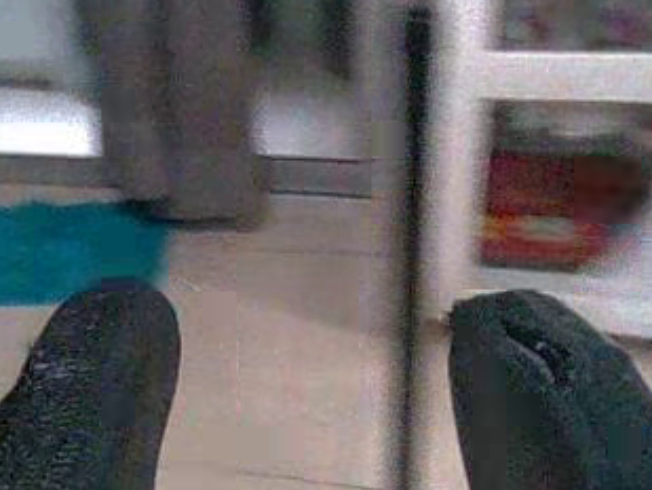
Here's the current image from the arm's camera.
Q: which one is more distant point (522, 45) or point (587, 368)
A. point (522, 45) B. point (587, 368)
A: A
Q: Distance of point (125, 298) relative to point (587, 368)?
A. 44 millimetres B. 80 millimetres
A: A
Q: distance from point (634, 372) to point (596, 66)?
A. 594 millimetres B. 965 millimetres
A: B
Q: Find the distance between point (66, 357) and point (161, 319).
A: 14 millimetres.
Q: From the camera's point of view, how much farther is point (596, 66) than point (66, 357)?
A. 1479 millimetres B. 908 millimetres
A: B
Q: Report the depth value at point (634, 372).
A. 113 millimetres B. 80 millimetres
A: B
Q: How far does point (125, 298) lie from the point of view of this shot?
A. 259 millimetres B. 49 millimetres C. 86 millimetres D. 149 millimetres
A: C
